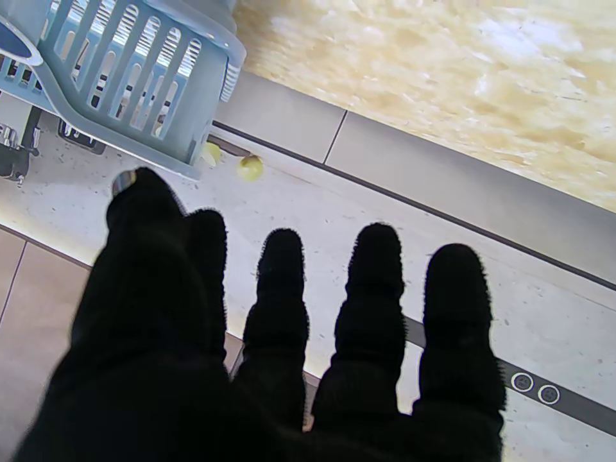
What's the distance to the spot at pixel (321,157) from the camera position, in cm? Approx. 58.1cm.
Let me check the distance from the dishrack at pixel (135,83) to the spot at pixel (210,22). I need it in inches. Approx. 3.5in.
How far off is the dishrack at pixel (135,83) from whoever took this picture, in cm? Approx. 31.1cm.
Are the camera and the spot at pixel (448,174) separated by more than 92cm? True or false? False.
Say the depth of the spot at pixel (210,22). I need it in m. Approx. 0.316m.
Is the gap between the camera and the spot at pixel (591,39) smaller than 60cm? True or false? True.
